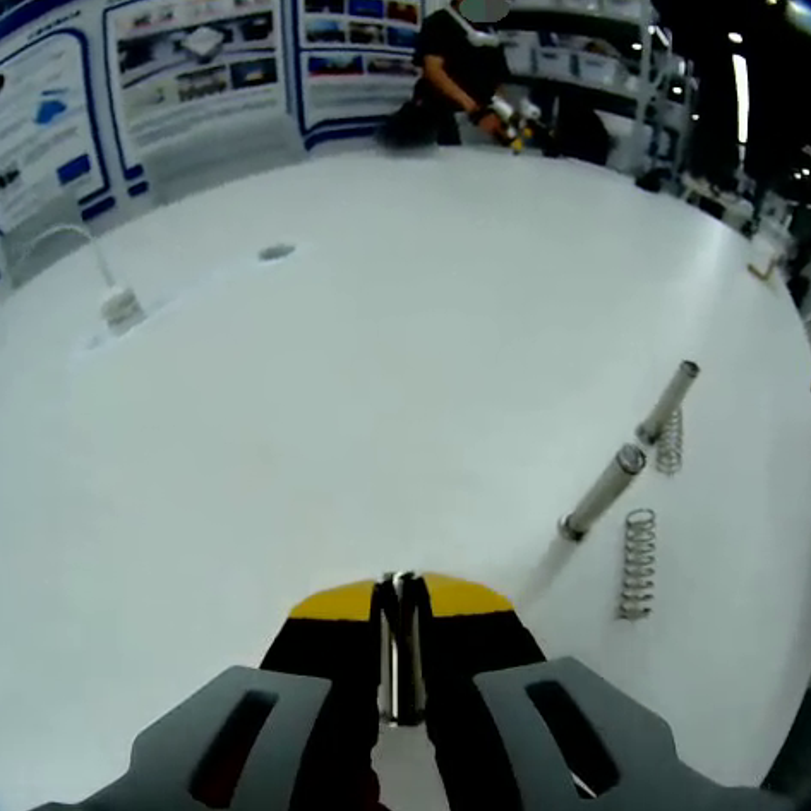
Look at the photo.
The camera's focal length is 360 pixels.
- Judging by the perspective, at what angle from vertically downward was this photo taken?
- About 42 deg.
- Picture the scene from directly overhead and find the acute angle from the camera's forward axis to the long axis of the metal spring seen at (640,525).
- About 19 deg.
